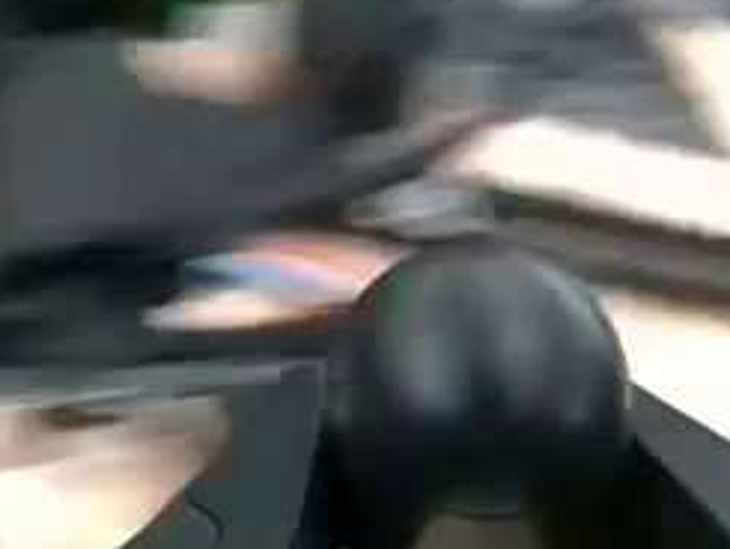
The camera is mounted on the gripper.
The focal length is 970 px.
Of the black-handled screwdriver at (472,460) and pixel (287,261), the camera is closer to the black-handled screwdriver at (472,460).
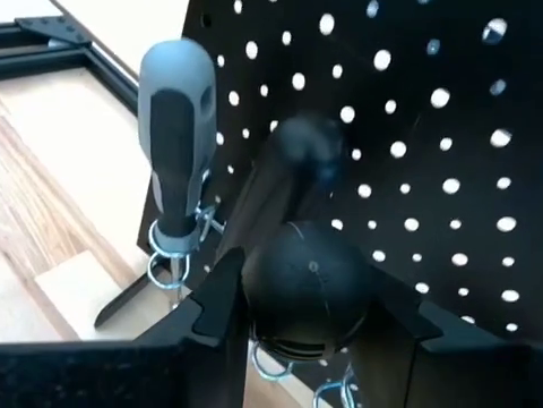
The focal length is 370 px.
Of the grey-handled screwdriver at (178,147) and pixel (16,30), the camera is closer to the grey-handled screwdriver at (178,147).
